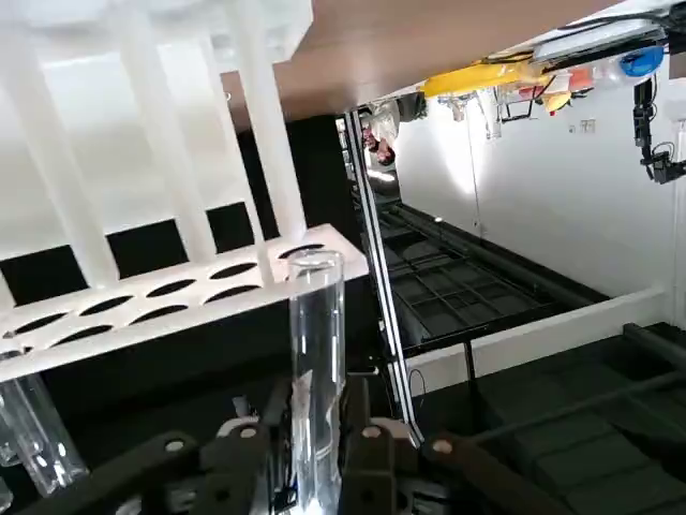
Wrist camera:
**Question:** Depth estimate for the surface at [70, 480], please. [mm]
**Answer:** 188 millimetres

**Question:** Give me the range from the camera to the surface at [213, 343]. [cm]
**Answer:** 140.1 centimetres

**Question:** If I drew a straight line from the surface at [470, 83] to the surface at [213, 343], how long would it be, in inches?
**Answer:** 44.3 inches

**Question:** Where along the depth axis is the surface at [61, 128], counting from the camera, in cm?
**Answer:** 11.4 centimetres

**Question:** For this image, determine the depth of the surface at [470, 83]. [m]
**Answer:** 0.667 metres

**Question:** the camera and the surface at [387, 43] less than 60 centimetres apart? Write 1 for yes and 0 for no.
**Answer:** 1

